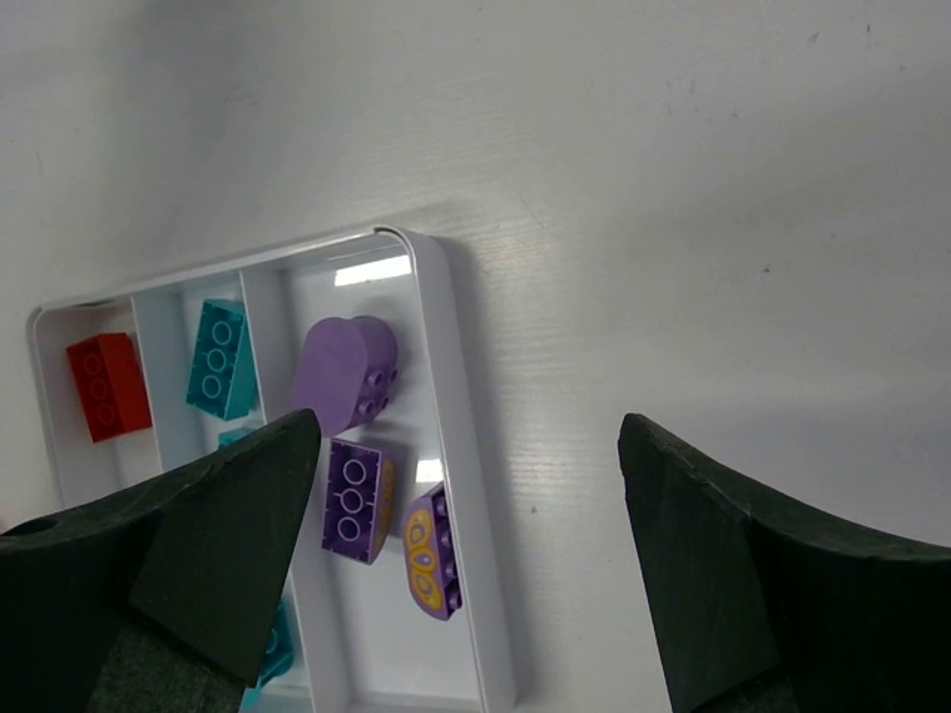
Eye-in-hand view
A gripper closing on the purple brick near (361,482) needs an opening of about 36 mm.
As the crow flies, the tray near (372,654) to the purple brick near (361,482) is 114 mm.
